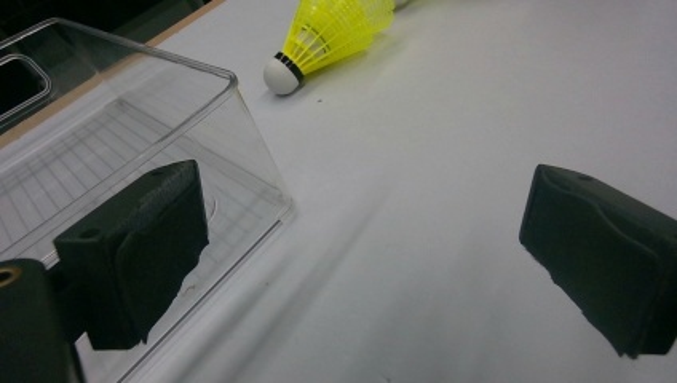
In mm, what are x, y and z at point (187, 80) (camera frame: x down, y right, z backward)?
(-53, -71, -163)

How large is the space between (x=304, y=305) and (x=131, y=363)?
79 millimetres

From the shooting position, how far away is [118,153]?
262 millimetres

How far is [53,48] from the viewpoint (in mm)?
276

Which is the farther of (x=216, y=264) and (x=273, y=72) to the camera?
(x=273, y=72)

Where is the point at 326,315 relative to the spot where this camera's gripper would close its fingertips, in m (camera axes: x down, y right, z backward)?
(0.050, -0.015, -0.034)

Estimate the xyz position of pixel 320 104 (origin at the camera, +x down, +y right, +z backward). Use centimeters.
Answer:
(-6.2, -1.3, -24.7)

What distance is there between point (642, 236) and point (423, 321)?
8.7 centimetres

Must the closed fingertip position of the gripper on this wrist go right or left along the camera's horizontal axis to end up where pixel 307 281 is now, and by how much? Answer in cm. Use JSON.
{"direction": "left", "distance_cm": 2.4}

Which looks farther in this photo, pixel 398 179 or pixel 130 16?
pixel 130 16

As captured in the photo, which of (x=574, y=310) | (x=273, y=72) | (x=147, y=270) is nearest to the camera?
(x=147, y=270)

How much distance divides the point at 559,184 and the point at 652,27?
0.229 m

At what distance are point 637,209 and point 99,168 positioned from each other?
0.303 m

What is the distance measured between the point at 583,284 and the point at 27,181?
0.353 m

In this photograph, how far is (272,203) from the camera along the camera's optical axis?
180 mm

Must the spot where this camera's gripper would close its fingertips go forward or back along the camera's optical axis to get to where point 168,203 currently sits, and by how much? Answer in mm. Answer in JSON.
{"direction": "back", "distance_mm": 35}

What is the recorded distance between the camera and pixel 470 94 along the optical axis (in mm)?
218

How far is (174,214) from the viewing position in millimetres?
78

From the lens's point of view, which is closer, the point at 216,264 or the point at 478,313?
the point at 478,313

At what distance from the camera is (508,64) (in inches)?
9.01

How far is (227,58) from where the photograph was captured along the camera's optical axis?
1.100 feet

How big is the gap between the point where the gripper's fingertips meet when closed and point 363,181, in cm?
7.9

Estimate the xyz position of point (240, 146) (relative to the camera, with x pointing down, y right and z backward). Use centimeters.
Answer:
(-1.9, -4.1, -14.4)

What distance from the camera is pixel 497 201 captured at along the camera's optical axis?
0.533ft

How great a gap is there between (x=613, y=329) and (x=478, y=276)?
0.241ft

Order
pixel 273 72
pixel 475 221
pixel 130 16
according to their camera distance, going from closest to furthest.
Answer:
pixel 475 221 → pixel 273 72 → pixel 130 16

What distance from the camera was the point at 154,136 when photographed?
0.266 metres
